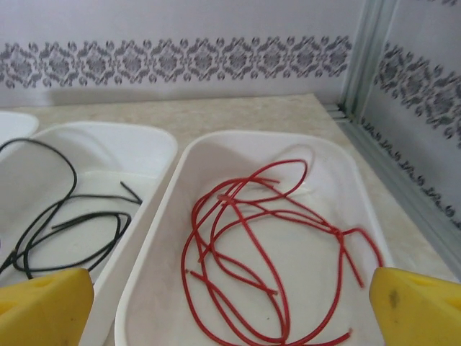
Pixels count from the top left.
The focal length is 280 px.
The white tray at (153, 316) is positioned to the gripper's left.
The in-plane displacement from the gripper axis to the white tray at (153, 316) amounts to 5.4 cm left and 9.9 cm down.
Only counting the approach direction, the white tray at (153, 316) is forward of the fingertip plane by 6.4 cm.
